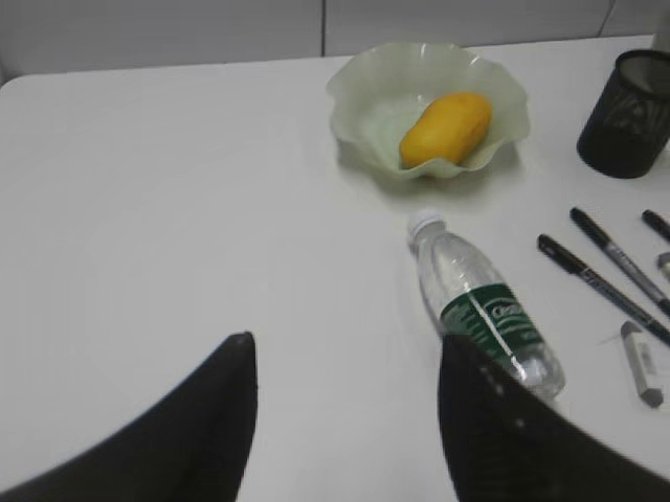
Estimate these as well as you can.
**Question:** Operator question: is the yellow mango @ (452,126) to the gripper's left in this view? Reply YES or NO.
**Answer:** NO

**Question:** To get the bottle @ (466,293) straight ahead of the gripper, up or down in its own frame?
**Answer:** Down

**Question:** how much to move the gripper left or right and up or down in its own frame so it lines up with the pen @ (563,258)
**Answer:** Right: 19.8 cm; down: 11.1 cm

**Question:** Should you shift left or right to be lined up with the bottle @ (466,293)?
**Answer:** Right

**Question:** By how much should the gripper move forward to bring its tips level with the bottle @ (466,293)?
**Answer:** ~24.4 cm

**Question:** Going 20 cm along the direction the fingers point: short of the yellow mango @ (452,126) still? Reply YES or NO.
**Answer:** YES

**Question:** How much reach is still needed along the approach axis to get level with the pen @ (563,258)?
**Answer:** ~32.2 cm

